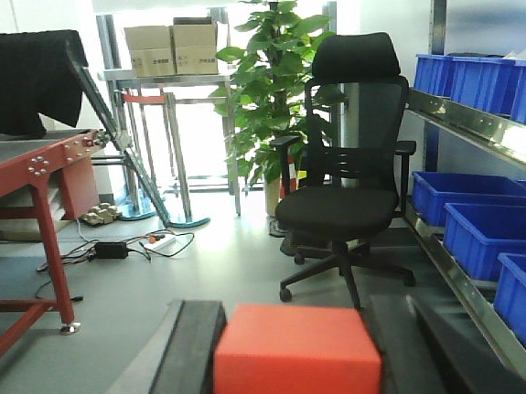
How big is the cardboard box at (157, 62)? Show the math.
Actual size ≈ 23.6 cm
Edges: (131, 64), (173, 61)
Size in the image = √((173 - 131)² + (64 - 61)²) = 42 px
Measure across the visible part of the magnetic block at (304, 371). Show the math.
Actual size ≈ 3.0 cm
Edges: (215, 371), (380, 371)
Size in the image = 380 - 215 = 165 px
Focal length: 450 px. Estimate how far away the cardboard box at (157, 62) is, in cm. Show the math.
Depth = focal length · actual size / size in the image = 450 · 23.6 / 42 = 252.9 cm
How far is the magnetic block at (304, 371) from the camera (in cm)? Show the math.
Depth = focal length · actual size / size in the image = 450 · 3.0 / 165 = 8.2 cm
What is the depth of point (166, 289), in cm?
216.2
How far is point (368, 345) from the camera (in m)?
0.086
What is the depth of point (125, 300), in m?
2.083
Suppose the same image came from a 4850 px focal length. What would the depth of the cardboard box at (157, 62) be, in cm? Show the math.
Depth = focal length · actual size / size in the image = 4850 · 23.6 / 42 = 2725.2 cm
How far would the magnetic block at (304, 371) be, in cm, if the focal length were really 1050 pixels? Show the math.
Depth = focal length · actual size / size in the image = 1050 · 3.0 / 165 = 19.1 cm
